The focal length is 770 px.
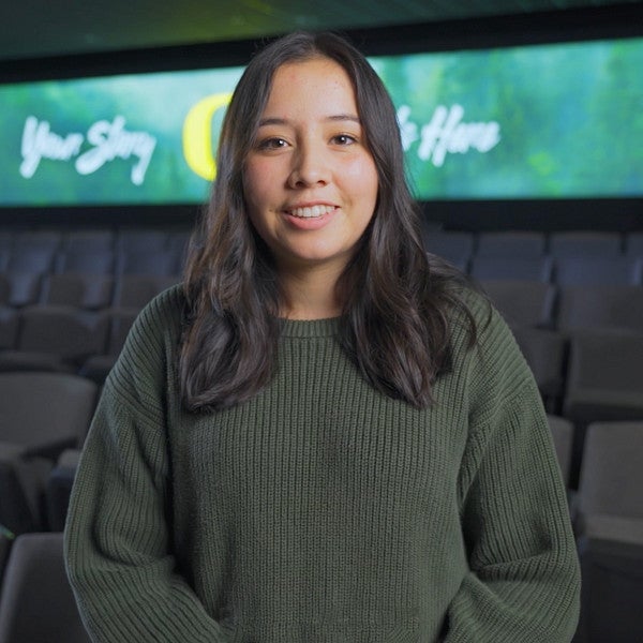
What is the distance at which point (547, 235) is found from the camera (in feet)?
15.2

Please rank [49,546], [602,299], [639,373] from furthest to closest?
[602,299]
[639,373]
[49,546]

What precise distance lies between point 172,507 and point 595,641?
28.5 inches

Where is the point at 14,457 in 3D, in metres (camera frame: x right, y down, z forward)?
(-0.59, 0.26, 1.49)

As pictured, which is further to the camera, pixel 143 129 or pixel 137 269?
pixel 143 129

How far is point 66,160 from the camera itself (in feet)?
20.1

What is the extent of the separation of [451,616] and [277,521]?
19 cm

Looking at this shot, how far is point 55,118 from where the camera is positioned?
6148mm

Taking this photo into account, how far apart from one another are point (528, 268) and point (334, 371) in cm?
305

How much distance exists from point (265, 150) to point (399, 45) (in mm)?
4838

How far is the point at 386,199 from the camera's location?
729 millimetres

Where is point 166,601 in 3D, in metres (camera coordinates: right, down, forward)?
(-0.14, 0.26, 0.70)

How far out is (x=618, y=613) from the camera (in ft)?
3.61

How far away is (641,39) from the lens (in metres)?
4.61

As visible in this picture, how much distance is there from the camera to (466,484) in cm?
73

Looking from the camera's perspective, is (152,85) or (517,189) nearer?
(517,189)

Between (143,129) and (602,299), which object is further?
(143,129)

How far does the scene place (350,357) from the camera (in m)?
0.72

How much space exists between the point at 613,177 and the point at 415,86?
1.40 m

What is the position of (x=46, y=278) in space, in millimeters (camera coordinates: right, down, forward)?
(-1451, -229, 4082)

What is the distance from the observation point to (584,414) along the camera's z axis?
1710mm

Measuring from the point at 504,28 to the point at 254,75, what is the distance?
469 cm

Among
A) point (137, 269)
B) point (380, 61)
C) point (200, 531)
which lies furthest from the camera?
point (380, 61)
